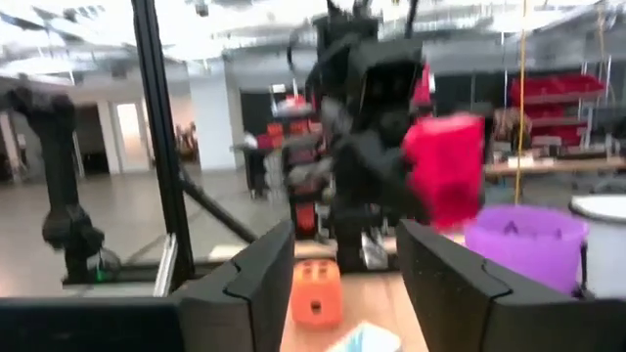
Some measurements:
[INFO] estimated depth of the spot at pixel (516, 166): 197 centimeters
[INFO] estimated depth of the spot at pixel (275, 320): 8 centimeters
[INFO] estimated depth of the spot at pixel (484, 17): 438 centimeters
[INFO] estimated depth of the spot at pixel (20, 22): 365 centimeters
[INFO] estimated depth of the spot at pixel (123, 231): 326 centimeters
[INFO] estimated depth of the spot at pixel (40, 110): 61 centimeters
